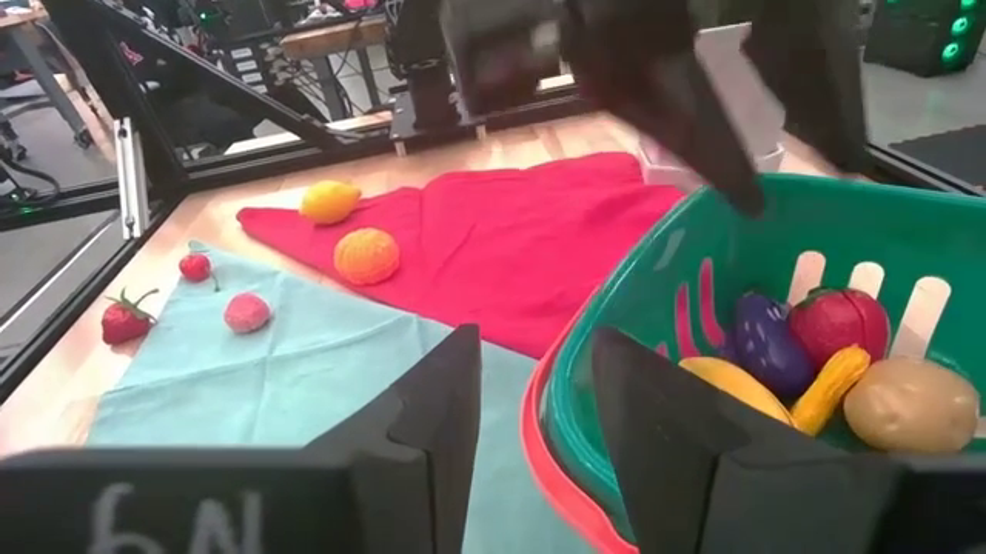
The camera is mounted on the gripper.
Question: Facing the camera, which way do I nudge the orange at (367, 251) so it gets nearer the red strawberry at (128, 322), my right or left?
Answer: right

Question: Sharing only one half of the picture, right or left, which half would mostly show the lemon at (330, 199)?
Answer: left

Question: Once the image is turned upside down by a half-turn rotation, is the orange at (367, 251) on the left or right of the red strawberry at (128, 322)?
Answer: left

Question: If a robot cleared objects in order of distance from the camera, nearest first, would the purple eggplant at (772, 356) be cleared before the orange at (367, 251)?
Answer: yes

